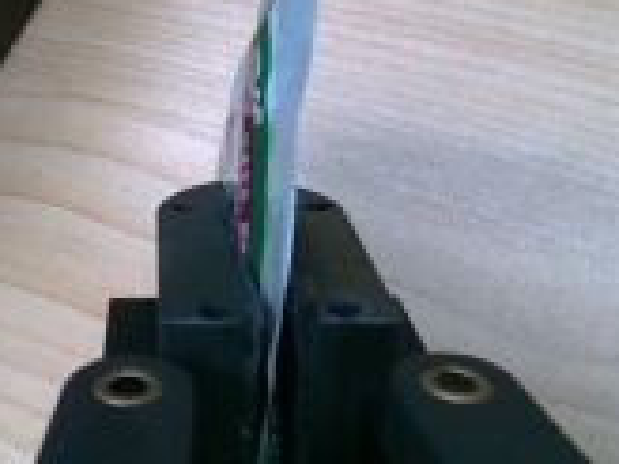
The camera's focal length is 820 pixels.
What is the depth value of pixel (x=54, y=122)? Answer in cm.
Estimated at 18.0cm.
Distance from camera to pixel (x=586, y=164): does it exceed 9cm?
yep
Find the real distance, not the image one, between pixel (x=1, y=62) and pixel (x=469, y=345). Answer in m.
Around 0.123m.
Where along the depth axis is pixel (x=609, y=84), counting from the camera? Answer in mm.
Close to 167mm.
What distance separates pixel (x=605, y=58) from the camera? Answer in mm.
That's 169mm.
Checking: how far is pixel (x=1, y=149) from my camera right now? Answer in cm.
It's 17.9cm away.
